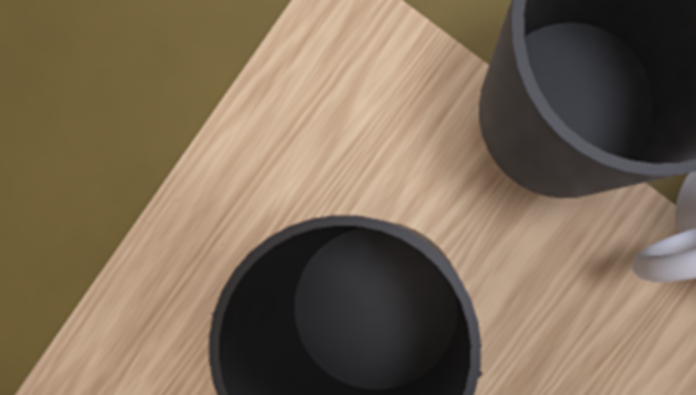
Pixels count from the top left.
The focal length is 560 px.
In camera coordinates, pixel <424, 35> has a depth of 26.2 cm.
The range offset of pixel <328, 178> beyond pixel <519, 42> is 11.6 cm.
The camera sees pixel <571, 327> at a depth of 24.3 cm.
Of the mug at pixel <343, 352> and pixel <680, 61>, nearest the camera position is pixel <680, 61>.
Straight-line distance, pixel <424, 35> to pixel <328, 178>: 7.7 cm.
